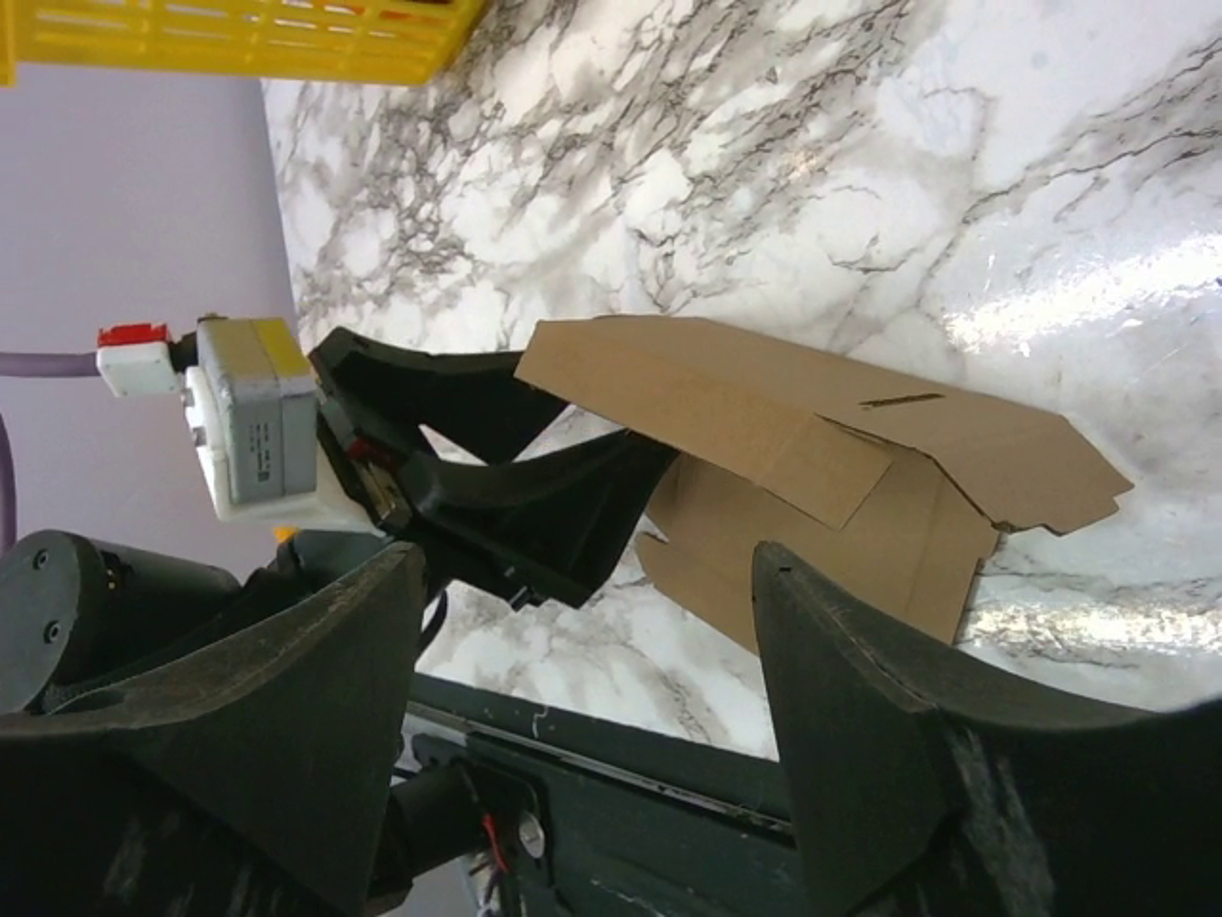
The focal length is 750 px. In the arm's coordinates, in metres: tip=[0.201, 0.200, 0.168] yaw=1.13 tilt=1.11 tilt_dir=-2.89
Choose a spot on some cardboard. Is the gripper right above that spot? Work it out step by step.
Cardboard: pixel (842, 457)
Going straight down, the gripper lands at: (970, 486)
Offset right in the picture ≈ 0.015 m, after correcting for the viewing angle (in raw pixels, the point is left of the landing spot)
Offset up in the picture ≈ 0.017 m
Picture right, in the arm's axes = (cos(yaw), sin(yaw)) = (cos(1.13), sin(1.13)) = (0.427, 0.904)
Picture up, in the arm's axes = (-sin(yaw), cos(yaw)) = (-0.904, 0.427)
Move = offset right * picture right + offset up * picture up = 0.015 * (0.427, 0.904) + 0.017 * (-0.904, 0.427) = (-0.009, 0.021) m
New position = tip + move = (0.201, 0.200) + (-0.009, 0.021) = (0.192, 0.221) m
Length of the move = sqrt((-0.009)^2 + 0.021^2) = 0.023 m
Lined up (within 0.02 m)? 0.023 >= 0.02, so no
